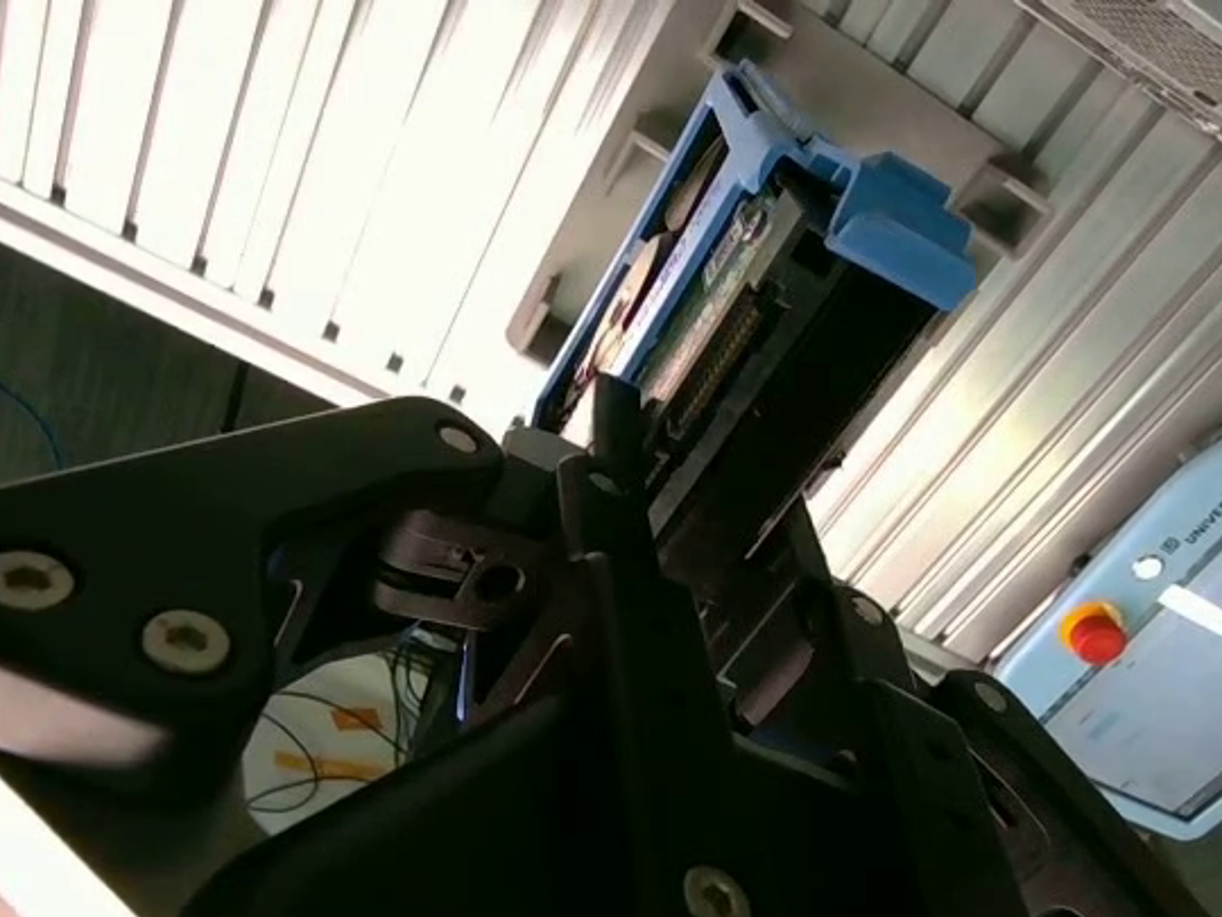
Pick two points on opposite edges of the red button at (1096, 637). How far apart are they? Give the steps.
Actual span ≈ 3.2 cm
Edges: (1079, 620), (1117, 658)
Span in the image = √((1117 − 1079)² + (658 − 620)²) = 54 px
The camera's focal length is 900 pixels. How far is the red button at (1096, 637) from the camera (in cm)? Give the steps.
Depth = focal length × actual span / span in the image = 900 × 3.2 / 54 = 53.3 cm
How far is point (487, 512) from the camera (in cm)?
11.5
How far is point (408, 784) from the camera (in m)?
0.073
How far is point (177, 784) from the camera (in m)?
0.070
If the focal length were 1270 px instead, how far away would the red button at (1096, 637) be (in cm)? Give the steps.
Depth = focal length × actual span / span in the image = 1270 × 3.2 / 54 = 75.3 cm
